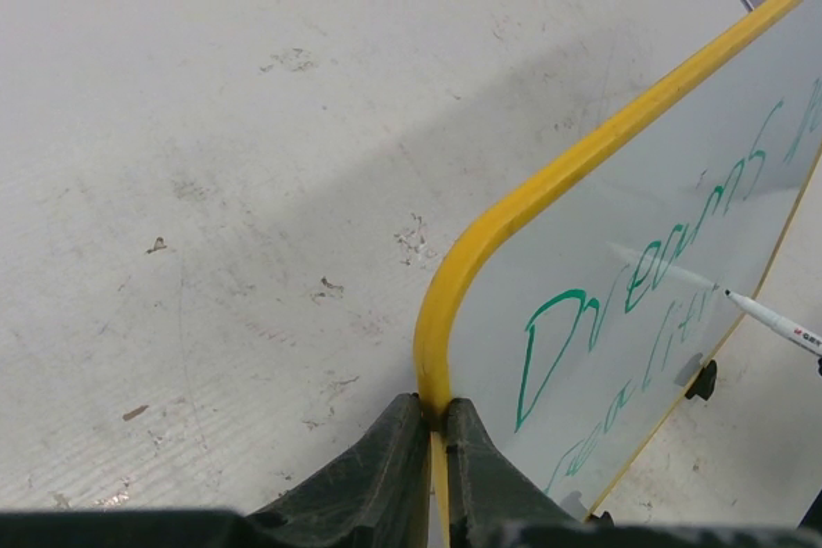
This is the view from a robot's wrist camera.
From the wrist camera's view, on which side of the gripper, right or left, could another object sit while sharing the marker at x=785, y=326's side?
(A) right (B) left
Answer: (A) right
Turned upside down by a half turn, would the image show the whiteboard at x=575, y=318 in its right half?
(A) no (B) yes
Answer: (A) no
If the robot's rightward approach in the camera view was meant to end in line with the marker at x=785, y=326, which error did it make, overshot or stopped short?
(A) stopped short (B) overshot
Answer: (A) stopped short
